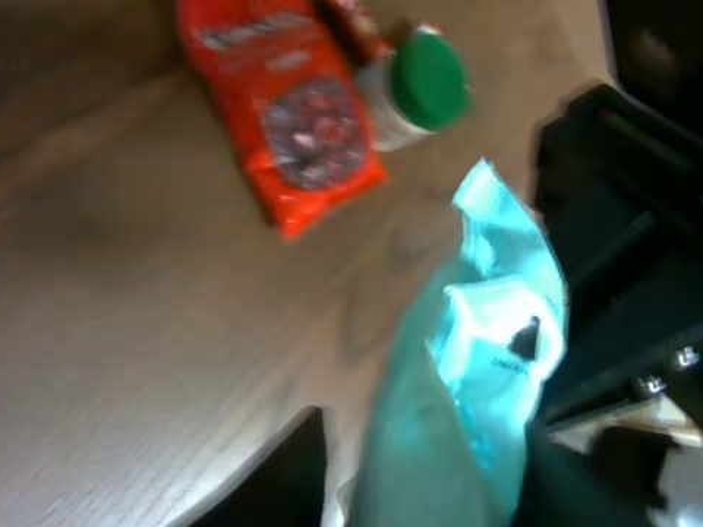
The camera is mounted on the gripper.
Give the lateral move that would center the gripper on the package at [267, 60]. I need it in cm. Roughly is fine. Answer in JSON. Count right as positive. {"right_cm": -9}
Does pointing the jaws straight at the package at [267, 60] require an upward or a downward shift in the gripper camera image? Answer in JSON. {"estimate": "up"}
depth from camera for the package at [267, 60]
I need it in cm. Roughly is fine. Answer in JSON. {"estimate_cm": 30}
